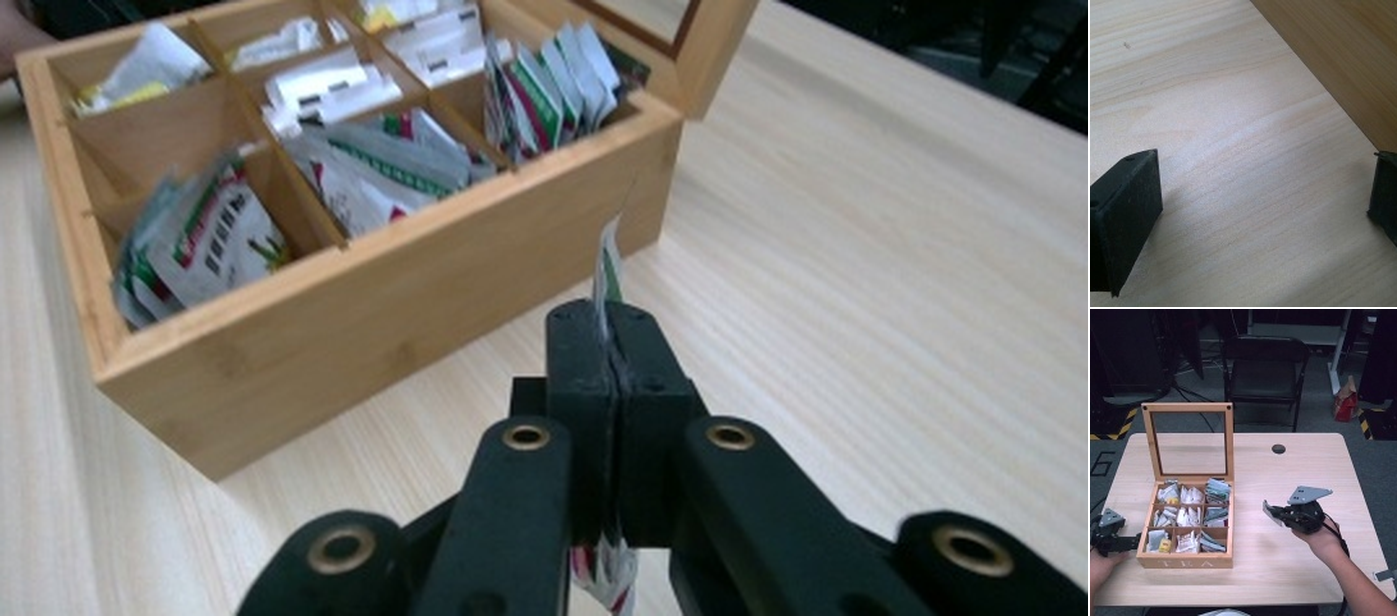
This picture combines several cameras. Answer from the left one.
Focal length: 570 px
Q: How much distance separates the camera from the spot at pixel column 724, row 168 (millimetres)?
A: approximately 338 mm
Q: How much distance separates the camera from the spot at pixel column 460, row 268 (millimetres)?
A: approximately 219 mm
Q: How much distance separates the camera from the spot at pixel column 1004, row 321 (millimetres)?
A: approximately 265 mm
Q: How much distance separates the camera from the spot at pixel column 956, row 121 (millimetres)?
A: approximately 370 mm
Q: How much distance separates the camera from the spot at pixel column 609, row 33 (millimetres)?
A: approximately 266 mm
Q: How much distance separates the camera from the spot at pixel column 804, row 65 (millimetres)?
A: approximately 414 mm
